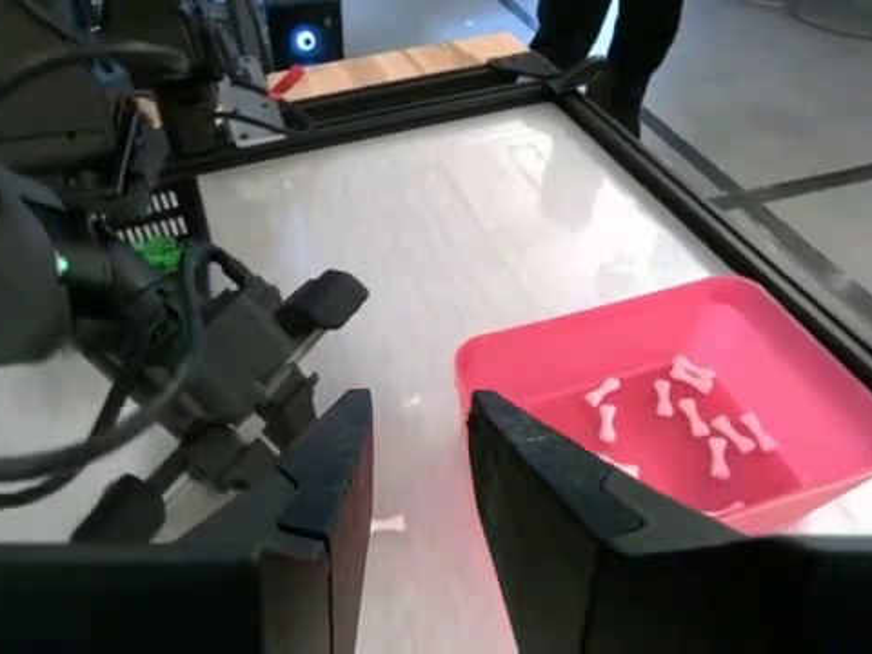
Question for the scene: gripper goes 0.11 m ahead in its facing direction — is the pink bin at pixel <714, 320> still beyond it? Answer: Yes.
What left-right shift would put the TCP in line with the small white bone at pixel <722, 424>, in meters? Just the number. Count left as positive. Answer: -0.188
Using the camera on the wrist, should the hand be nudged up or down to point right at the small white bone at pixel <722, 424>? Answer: down
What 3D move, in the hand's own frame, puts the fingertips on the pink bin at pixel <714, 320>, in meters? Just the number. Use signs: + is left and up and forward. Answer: -0.191, -0.067, 0.238
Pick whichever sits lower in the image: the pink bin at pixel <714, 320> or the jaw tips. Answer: The jaw tips.
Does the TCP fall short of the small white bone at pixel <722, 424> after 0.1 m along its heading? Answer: Yes.
